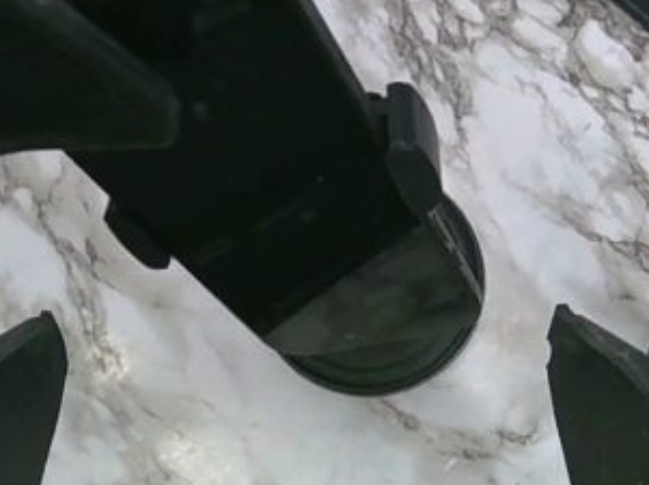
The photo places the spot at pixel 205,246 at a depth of 23.9 centimetres.
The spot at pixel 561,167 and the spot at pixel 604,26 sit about 7.9 centimetres from each other.
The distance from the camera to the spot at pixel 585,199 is 40.9 centimetres.
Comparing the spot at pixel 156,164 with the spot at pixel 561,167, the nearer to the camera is the spot at pixel 156,164.
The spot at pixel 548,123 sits 42.1 centimetres from the camera.
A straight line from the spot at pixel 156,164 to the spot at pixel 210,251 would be 3.6 centimetres long.
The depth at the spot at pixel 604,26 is 42.7 centimetres.
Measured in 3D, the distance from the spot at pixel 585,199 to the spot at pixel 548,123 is 4.3 centimetres.
